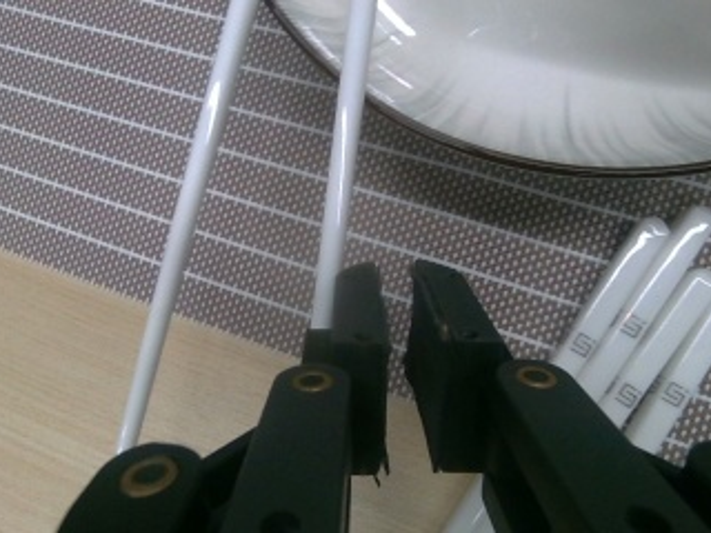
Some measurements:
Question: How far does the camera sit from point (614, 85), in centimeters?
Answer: 12.0 centimeters

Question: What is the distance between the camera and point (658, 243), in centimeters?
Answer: 11.8 centimeters

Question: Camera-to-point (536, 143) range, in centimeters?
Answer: 10.9 centimeters

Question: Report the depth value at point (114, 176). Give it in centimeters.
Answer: 15.0 centimeters

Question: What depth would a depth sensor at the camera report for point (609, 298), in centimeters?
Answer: 11.9 centimeters

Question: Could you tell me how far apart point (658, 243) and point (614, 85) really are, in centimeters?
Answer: 4.0 centimeters

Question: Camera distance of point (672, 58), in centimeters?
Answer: 11.8 centimeters

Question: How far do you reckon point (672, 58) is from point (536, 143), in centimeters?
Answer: 4.4 centimeters

